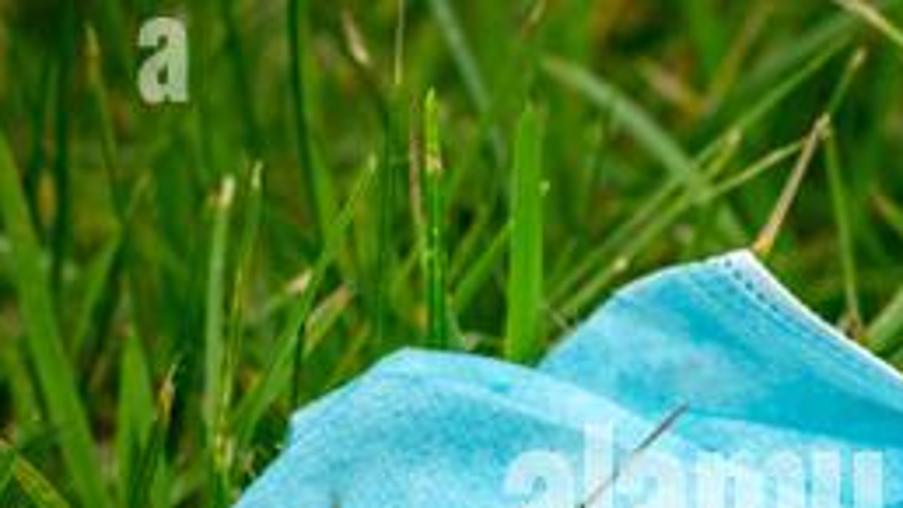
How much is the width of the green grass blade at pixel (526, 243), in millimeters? 6 mm
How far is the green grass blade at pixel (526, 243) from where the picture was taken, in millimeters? 720 mm
